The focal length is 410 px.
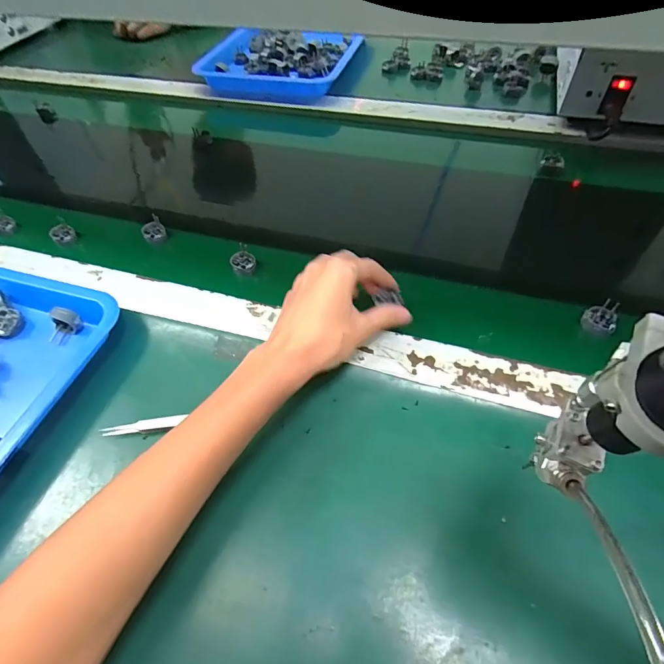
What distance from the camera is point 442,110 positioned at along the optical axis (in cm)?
61.6

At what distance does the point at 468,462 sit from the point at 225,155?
112.2 centimetres

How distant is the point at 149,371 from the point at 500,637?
1.118 feet

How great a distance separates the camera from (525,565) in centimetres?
27.4

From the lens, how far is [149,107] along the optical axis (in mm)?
1138

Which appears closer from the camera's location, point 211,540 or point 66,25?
point 211,540

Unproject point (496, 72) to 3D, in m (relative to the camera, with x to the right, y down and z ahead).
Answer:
(0.279, -0.441, 0.703)

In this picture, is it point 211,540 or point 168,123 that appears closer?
point 211,540

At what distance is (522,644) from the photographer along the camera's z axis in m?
0.251

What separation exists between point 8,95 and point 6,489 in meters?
1.023

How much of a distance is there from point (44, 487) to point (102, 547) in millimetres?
168

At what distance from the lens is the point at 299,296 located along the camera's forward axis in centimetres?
33.3

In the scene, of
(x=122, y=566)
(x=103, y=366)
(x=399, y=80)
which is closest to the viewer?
(x=122, y=566)

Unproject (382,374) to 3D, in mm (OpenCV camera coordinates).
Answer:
(45, 38, 367)

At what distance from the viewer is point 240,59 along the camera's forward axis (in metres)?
0.806

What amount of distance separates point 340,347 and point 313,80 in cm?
61.7

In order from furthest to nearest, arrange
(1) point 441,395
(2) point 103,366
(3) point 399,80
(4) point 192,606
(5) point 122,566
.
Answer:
(3) point 399,80, (2) point 103,366, (1) point 441,395, (4) point 192,606, (5) point 122,566

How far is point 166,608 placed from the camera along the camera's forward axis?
0.269m

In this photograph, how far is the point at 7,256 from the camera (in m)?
0.504

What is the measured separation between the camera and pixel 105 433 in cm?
34.6

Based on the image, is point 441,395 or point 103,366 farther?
point 103,366

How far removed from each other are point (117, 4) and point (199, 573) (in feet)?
4.726

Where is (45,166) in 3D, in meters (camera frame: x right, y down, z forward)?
(-0.759, -0.437, 1.097)
